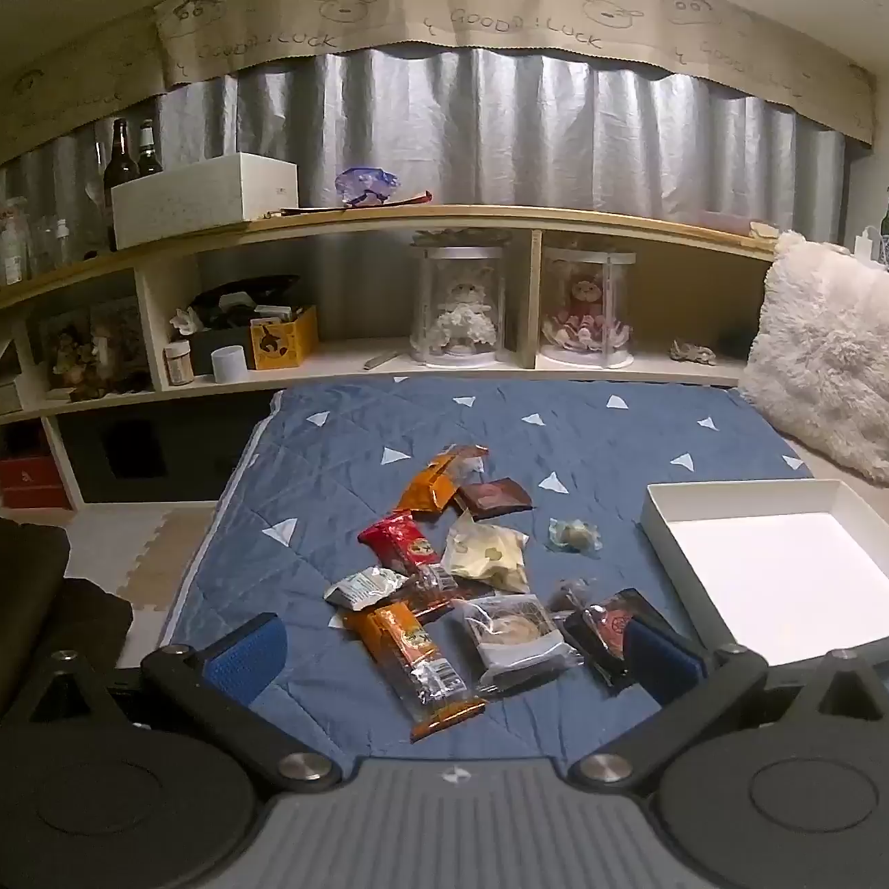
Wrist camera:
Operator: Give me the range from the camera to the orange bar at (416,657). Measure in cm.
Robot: ~37.1 centimetres
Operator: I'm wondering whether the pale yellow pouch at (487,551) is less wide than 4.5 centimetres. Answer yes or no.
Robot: no
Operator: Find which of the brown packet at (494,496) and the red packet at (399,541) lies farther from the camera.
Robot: the brown packet
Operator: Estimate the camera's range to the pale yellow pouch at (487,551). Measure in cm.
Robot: ~48.3 centimetres
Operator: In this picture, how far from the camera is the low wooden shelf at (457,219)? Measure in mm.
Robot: ~719 millimetres
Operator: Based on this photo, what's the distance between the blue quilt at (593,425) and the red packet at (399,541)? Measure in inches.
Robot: ~15.3 inches
